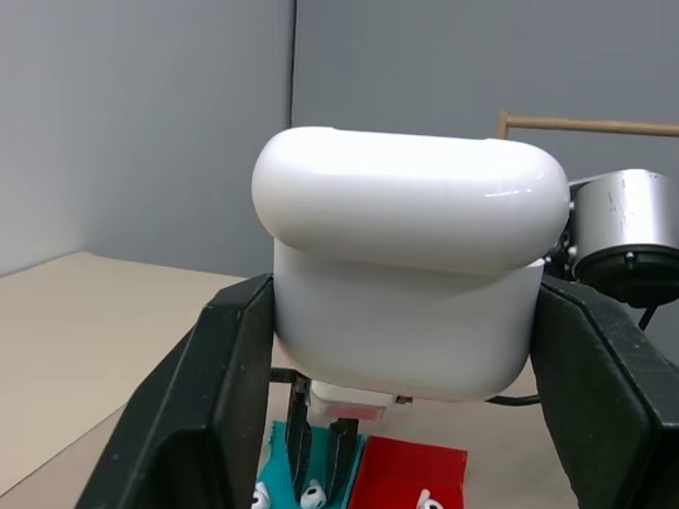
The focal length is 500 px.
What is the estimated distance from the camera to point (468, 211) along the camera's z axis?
76mm

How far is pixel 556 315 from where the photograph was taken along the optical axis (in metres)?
0.083

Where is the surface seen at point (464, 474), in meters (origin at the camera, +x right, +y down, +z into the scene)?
(0.089, 0.157, 0.349)

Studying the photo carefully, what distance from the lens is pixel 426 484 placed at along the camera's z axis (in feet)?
1.113

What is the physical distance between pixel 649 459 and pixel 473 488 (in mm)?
312

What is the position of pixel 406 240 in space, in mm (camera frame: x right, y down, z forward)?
(11, -2, 79)

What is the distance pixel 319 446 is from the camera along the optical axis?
34.1 cm

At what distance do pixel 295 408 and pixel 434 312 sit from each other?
0.246m

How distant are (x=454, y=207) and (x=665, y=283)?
10.47 inches

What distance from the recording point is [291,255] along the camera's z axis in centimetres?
9.1

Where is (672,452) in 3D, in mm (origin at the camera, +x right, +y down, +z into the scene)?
(40, 24, 58)

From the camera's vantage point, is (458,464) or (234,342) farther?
(458,464)

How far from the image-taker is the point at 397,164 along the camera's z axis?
7.8 cm

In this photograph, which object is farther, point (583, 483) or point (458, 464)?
point (458, 464)

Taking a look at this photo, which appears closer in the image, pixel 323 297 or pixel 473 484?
pixel 323 297

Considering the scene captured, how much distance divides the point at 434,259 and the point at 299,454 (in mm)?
267

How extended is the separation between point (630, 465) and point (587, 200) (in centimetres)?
26.9

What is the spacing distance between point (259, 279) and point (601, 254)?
0.247m

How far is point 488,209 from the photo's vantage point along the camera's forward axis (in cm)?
7.5

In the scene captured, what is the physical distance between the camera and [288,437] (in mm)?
318

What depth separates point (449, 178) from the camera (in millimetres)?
76
